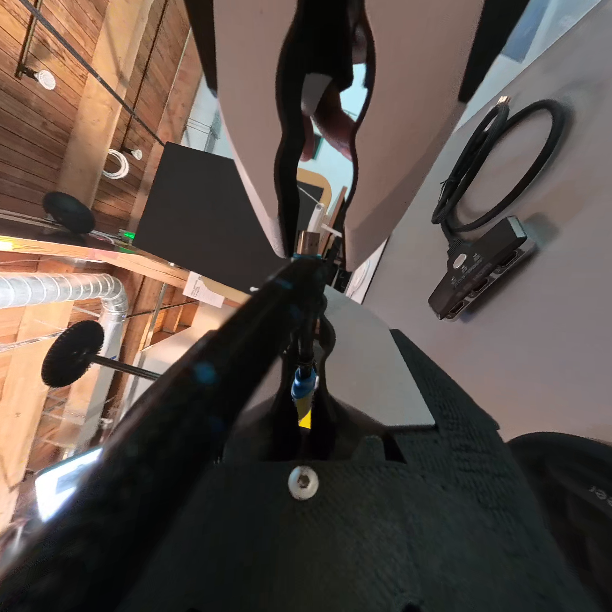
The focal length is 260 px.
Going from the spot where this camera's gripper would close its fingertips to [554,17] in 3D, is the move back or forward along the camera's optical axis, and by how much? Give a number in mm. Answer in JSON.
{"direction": "forward", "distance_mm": 95}

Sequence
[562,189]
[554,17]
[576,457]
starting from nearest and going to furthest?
[576,457], [562,189], [554,17]

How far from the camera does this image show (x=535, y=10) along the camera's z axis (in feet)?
0.78

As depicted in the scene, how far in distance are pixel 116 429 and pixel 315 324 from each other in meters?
0.07

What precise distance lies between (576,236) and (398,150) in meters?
0.18

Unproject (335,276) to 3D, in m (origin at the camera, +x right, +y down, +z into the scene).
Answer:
(0.230, -0.232, 2.000)

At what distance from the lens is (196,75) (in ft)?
12.39

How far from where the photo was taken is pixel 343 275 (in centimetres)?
191.7

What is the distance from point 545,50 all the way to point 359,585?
0.45m

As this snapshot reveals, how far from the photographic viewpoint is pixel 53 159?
8.364ft

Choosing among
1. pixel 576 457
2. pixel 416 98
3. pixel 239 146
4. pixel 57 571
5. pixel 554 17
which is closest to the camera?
pixel 57 571

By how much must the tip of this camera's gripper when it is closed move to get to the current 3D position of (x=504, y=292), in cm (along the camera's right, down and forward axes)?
(15.8, -0.1, 6.1)

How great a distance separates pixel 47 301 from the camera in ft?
6.92

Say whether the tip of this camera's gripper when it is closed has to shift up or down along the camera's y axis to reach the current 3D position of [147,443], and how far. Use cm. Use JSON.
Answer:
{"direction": "down", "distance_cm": 3.6}

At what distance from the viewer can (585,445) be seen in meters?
0.12

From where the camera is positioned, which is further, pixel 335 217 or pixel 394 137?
pixel 335 217

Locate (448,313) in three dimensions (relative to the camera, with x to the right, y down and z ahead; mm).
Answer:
(129, 7, 233)

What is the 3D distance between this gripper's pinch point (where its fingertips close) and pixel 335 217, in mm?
1782

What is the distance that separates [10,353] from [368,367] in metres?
4.29

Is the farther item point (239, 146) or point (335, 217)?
point (335, 217)

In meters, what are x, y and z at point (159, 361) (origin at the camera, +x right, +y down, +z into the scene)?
(-2.761, 1.048, 4.840)

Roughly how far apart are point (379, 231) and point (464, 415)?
59 mm

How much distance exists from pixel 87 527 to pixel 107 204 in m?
4.46

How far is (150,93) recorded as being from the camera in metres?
3.44

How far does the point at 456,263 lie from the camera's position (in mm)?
242

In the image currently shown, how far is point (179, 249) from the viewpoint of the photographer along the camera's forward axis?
64.3 centimetres

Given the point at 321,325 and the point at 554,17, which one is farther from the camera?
the point at 554,17
